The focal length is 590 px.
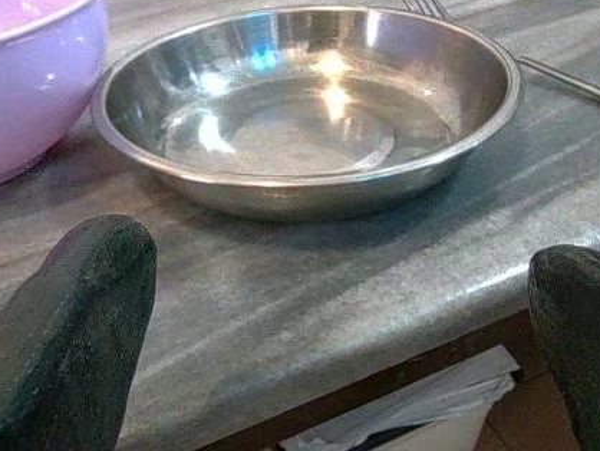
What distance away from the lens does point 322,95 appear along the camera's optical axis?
0.829 ft

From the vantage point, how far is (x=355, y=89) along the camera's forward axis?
0.255 metres

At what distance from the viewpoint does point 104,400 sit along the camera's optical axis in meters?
0.078

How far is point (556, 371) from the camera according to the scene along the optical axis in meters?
0.094

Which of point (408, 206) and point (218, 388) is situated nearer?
point (218, 388)

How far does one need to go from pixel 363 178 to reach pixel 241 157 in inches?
2.97

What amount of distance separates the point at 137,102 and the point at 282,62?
0.071 m

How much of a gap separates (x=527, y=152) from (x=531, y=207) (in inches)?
1.33

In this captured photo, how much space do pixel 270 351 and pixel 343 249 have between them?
0.144 feet

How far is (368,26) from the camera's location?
26.4cm

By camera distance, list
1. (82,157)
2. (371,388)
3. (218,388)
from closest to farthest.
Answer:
(218,388) → (371,388) → (82,157)

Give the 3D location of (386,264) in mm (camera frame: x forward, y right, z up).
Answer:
(175, 26, -12)

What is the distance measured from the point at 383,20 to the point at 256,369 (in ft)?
0.586

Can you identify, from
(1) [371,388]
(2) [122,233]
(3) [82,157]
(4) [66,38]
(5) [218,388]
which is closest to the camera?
(2) [122,233]

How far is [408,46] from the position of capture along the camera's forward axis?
25.6cm

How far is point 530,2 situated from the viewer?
0.354 metres

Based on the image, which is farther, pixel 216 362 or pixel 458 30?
pixel 458 30

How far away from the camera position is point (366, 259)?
17.7 centimetres

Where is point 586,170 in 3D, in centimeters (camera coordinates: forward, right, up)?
(20.6, 10.2, 2.0)

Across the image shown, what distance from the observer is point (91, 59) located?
0.212 meters

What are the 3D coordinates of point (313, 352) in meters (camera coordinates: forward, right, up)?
(0.152, 0.004, -0.033)

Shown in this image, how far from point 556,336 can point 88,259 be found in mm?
72

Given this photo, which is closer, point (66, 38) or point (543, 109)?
point (66, 38)
